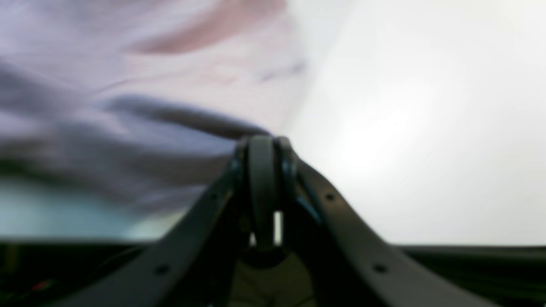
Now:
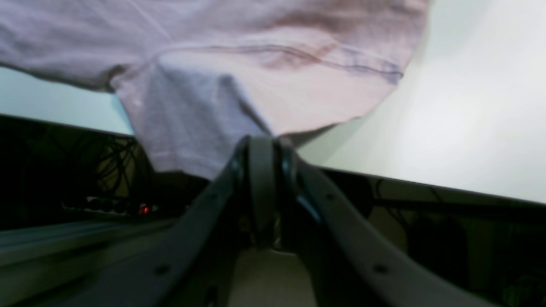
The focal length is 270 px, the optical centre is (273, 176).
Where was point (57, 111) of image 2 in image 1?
out of view
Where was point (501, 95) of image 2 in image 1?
[330, 161]
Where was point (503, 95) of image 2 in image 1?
[331, 161]
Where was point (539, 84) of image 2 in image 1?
[357, 149]
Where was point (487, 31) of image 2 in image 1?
[313, 112]
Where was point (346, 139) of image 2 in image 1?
hidden
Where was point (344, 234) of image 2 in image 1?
on the gripper
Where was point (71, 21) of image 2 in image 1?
out of view
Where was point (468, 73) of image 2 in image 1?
[303, 146]
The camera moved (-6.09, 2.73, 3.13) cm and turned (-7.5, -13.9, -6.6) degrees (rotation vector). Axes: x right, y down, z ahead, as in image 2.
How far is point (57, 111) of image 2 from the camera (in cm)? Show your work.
Same point in image 1: out of view, so can't triangulate
Depth by eye ≈ 22.4 cm
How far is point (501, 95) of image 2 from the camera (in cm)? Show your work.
Same point in image 1: (330, 161)
Lens distortion: small
Corrected for the turn = (330, 161) rotated by (7.5, 13.9, 6.6) degrees = (409, 134)
Disparity in x = 409 − 501 = -92 px
Pixels from centre = 409 − 273 = 136 px
Depth = (focal length × move right − pixels from centre × move ahead) / disparity = (270 × (-6.09) − 136 × 3.13) / (-92) = (-1644.3 − 425.68) / (-92) = -2069.98 / (-92) = 22.5 cm
